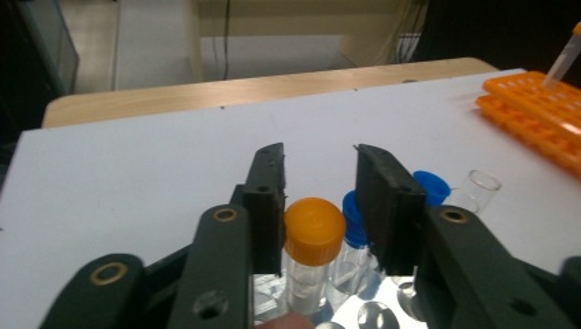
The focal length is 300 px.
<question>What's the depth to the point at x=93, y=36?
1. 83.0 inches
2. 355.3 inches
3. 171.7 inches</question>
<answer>1</answer>
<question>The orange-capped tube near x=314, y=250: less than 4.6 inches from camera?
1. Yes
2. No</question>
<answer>1</answer>
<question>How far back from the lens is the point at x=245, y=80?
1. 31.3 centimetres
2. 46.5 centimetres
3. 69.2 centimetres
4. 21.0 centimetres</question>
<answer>2</answer>
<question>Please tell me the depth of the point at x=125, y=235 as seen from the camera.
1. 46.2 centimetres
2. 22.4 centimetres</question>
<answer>2</answer>
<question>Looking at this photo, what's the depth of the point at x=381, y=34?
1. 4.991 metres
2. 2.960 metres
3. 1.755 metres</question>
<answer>3</answer>
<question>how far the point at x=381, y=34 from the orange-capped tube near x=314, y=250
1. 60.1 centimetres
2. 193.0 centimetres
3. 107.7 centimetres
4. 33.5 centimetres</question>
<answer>2</answer>
